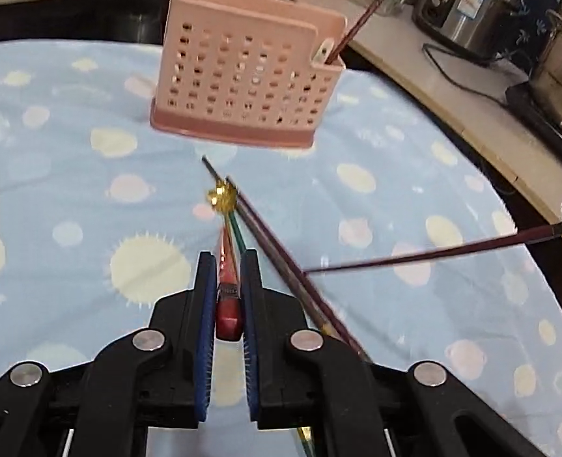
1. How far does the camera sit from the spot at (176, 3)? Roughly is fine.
Roughly 29 centimeters
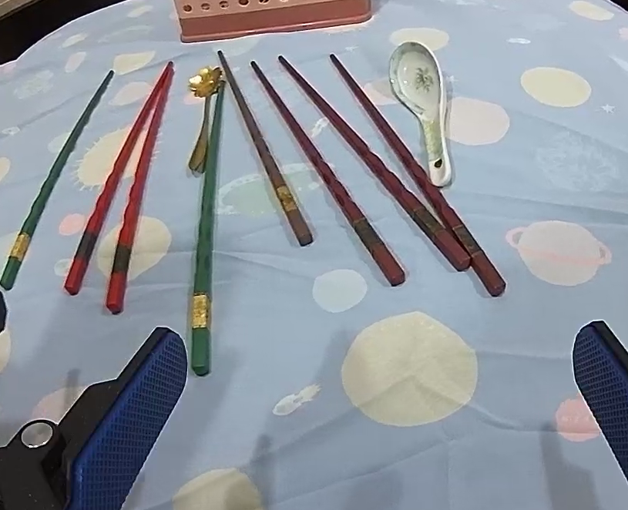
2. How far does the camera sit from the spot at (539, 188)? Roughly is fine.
Roughly 23 centimeters
